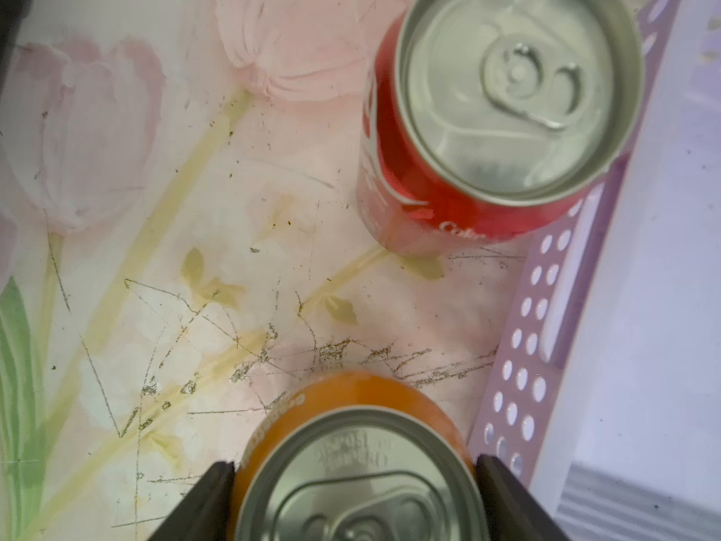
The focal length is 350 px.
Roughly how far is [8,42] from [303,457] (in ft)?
0.824

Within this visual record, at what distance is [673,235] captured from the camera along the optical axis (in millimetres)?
196

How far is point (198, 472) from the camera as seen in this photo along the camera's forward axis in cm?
18.6

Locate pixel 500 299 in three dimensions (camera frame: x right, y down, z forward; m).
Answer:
(0.076, 0.015, 0.193)

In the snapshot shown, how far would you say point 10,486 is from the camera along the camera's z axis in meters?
0.182

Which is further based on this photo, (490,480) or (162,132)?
(162,132)

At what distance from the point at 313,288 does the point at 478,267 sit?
3.54 inches

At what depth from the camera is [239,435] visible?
18.7 cm

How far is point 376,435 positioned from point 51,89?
0.236 metres

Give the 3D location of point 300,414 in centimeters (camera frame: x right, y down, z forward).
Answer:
(-1.5, 3.3, 8.5)

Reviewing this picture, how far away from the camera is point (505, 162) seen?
0.080 meters

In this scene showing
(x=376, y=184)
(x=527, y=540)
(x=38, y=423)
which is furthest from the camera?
(x=38, y=423)

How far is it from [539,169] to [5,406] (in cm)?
26.7

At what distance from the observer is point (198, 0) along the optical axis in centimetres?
19.1

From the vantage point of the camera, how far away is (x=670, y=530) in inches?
7.57

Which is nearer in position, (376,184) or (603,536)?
(376,184)

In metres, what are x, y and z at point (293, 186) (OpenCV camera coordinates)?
(-0.037, -0.042, 0.191)

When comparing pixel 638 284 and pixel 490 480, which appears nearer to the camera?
pixel 490 480

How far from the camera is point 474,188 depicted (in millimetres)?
79

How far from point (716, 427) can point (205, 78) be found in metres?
0.329

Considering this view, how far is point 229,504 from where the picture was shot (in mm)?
86

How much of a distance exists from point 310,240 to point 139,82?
121mm

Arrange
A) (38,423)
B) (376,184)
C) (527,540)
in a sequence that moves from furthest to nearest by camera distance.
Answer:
(38,423) → (376,184) → (527,540)
